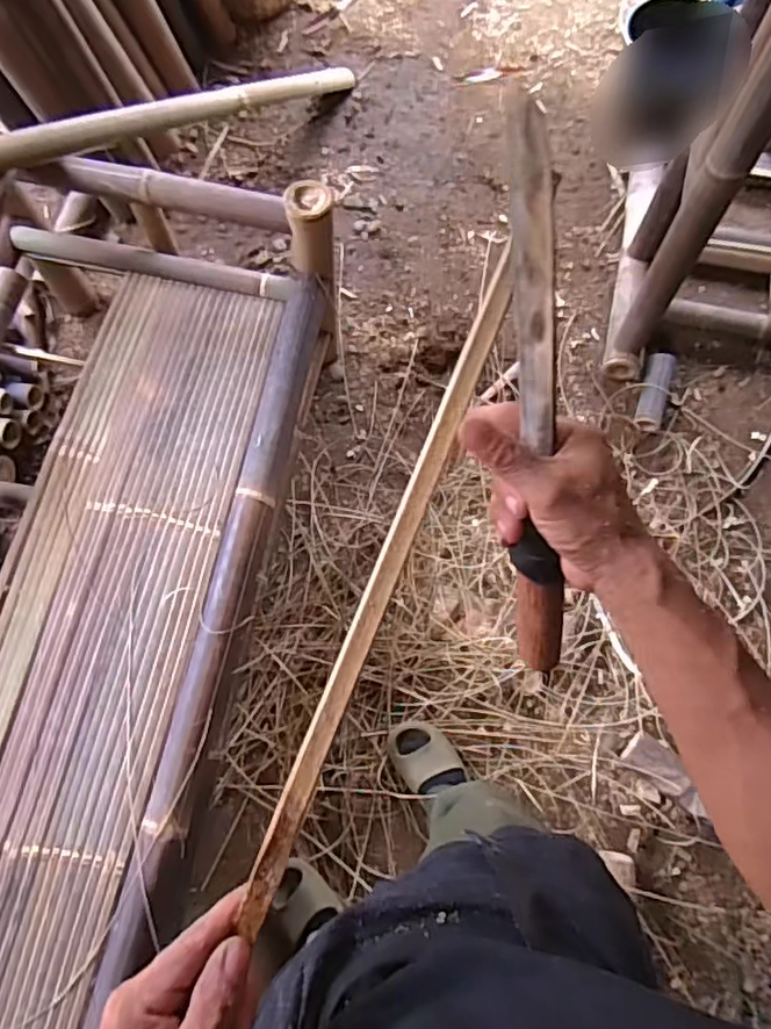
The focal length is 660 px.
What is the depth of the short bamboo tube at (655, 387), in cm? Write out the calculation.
Opposite edges: (664, 352), (645, 431)
Actual span: about 18.5 cm
Span in pixels = sqrt((664 - 645)^2 + (431 - 352)^2) = 81 px
Distance from the camera = focal length * actual span / span in pixels = 660 * 18.5 / 81 = 150.7 cm
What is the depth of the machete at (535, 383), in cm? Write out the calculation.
Opposite edges: (524, 92), (538, 671)
Actual span: about 33.7 cm
Span in pixels = sqrt((538 - 524)^2 + (671 - 92)^2) = 579 px
Distance from the camera = focal length * actual span / span in pixels = 660 * 33.7 / 579 = 38.4 cm
